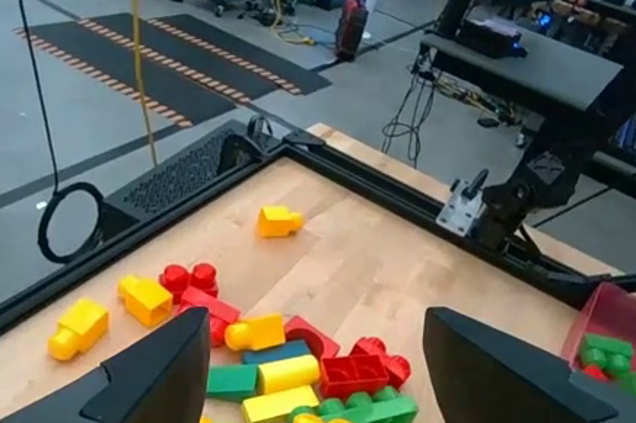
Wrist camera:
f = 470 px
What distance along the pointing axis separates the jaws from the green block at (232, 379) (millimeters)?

approx. 288 millimeters

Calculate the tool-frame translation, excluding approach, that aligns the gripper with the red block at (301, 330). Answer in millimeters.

right by 18 millimeters and down by 195 millimeters

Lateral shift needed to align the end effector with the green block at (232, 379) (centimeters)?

left by 5.0 centimeters

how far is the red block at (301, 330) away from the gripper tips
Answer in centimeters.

approx. 40.4 centimeters

